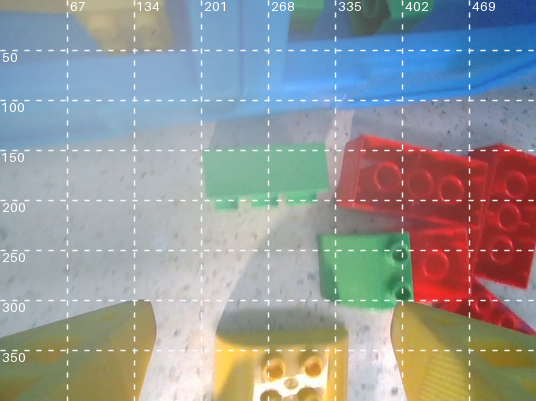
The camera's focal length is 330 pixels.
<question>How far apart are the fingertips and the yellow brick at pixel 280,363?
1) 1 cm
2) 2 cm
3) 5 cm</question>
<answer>3) 5 cm</answer>
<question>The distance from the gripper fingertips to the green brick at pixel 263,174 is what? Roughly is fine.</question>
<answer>5 cm</answer>
